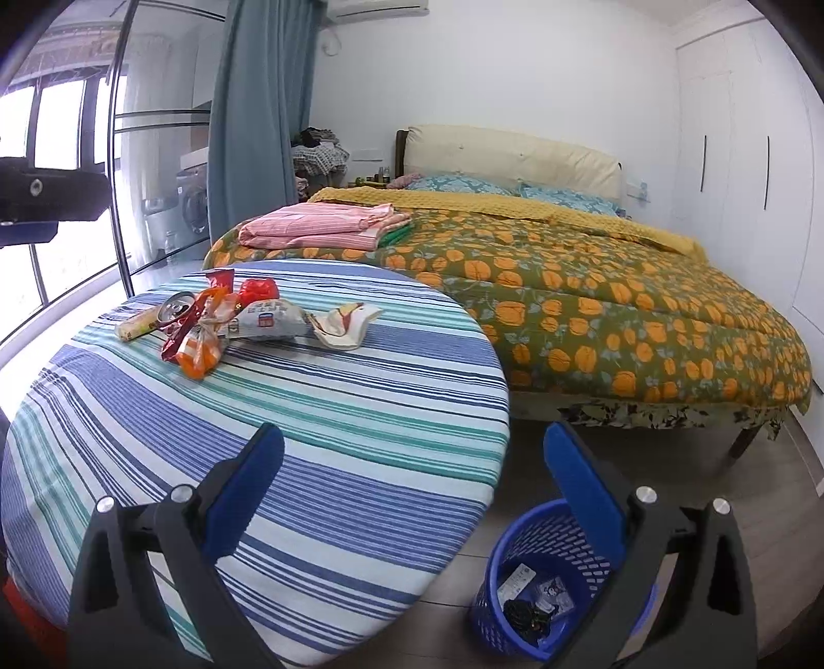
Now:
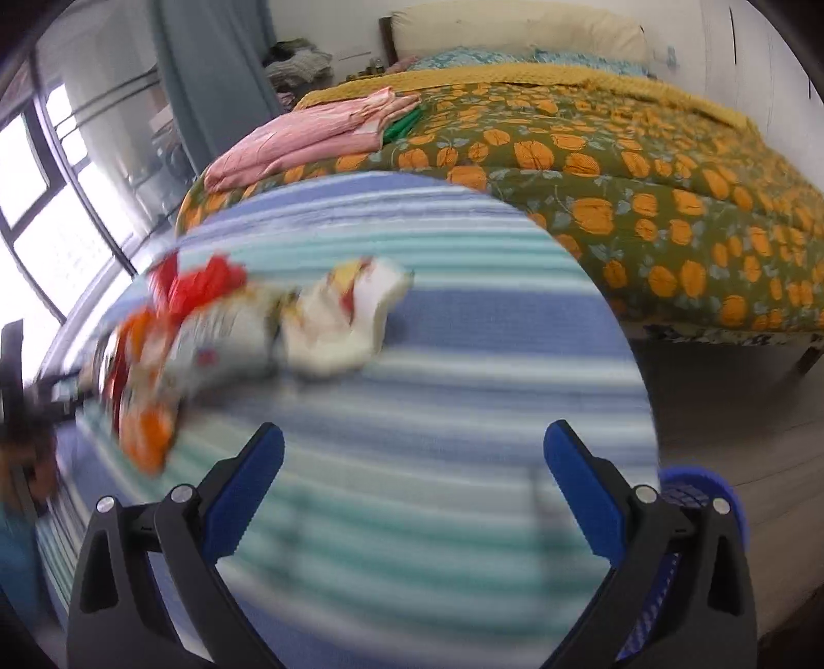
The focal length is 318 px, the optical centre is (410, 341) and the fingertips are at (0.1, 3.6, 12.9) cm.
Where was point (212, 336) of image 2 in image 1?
[273, 312]
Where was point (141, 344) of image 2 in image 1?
[218, 304]
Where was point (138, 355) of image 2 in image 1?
[212, 309]
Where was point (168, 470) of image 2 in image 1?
[206, 382]
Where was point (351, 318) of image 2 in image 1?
[347, 327]
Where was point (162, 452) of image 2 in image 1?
[207, 369]
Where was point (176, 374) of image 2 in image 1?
[238, 327]
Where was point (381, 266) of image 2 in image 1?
[368, 305]
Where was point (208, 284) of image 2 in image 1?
[270, 288]
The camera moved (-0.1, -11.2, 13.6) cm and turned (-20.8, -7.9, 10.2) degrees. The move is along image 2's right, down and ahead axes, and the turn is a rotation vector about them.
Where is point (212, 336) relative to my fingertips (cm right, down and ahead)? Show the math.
Same point in image 1: (273, 312)
Lens distortion: large, but it has little effect on this depth
Without the rotation = (273, 312) rotated by (20.8, 7.9, -10.2) degrees = (299, 215)
Disparity in y = 215 - 336 = -121 px
Pixels from centre = 215 - 341 = -126 px
Depth = (focal length * move down - pixels from centre * move ahead) / disparity = (318 * (-11.2) - (-126) * 13.6) / (-121) = (-3561.6 - (-1713.6)) / (-121) = -1848 / (-121) = 15.3 cm
Right of the camera ≈ -11.1 cm
Down from the camera ≈ -0.3 cm
Offset = (right, down, depth) - fingertips = (-11.1, -0.3, 15.3) - (0.1, 3.6, 12.9) = (-11.2, -3.9, 2.4) cm
Between the fingers? no
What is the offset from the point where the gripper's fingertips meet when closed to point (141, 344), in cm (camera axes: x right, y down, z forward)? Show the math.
Same point in image 1: (218, 304)
Lens distortion: large, but it has little effect on this depth
Without the rotation = (218, 304) rotated by (20.8, 7.9, -10.2) degrees = (246, 218)
Disparity in y = 218 - 344 = -126 px
Pixels from centre = 218 - 341 = -123 px
Depth = (focal length * move down - pixels from centre * move ahead) / disparity = (318 * (-11.2) - (-123) * 13.6) / (-126) = (-3561.6 - (-1672.8)) / (-126) = -1888.8 / (-126) = 15.0 cm
Right of the camera ≈ -17.5 cm
Down from the camera ≈ 0.2 cm
Offset = (right, down, depth) - fingertips = (-17.5, 0.2, 15.0) - (0.1, 3.6, 12.9) = (-17.6, -3.4, 2.1) cm
Between the fingers? no
